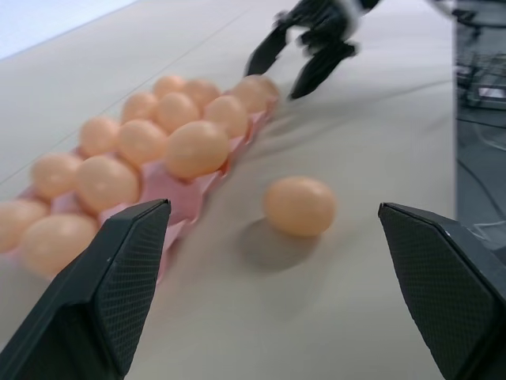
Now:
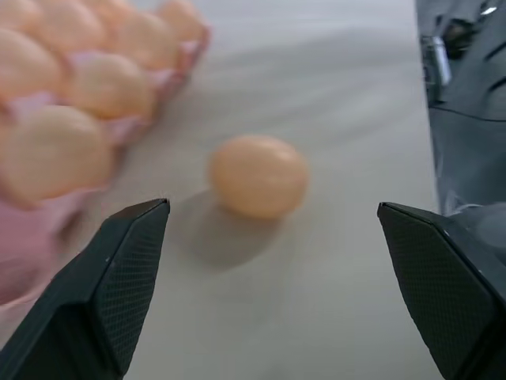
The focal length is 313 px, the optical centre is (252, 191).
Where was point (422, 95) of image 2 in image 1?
[456, 135]
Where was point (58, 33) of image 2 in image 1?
[172, 115]
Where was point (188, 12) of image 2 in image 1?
[256, 90]
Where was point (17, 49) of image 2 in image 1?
[150, 129]
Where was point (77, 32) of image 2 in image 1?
[183, 113]
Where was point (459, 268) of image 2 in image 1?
on the gripper
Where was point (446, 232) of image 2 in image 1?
on the gripper
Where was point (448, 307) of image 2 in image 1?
on the gripper
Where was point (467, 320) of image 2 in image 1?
on the gripper
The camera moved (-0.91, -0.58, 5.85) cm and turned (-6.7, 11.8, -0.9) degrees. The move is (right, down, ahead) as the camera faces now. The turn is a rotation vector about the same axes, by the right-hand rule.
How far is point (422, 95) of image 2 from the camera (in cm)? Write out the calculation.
Same point in image 1: (456, 135)
Lens distortion: small
Corrected for the turn = (456, 135) rotated by (6.7, -11.8, 0.9) degrees = (379, 107)
Parallax in x = 379 - 422 = -43 px
Pixels from centre = 379 - 252 = 127 px
Depth = (focal length * move right - pixels from centre * move ahead) / parallax = (313 * (-0.91) - 127 * 5.85) / (-43) = (-284.83 - 742.95) / (-43) = -1027.78 / (-43) = 23.9 cm
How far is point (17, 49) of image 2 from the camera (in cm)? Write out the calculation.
Same point in image 1: (150, 129)
Lens distortion: small
Corrected for the turn = (150, 129) rotated by (6.7, -11.8, 0.9) degrees = (69, 79)
Parallax in x = 69 - 17 = 52 px
Pixels from centre = 69 - 252 = -183 px
Depth = (focal length * move right - pixels from centre * move ahead) / parallax = (313 * (-0.91) - (-183) * 5.85) / 52 = (-284.83 - (-1070.55)) / 52 = 785.72 / 52 = 15.1 cm
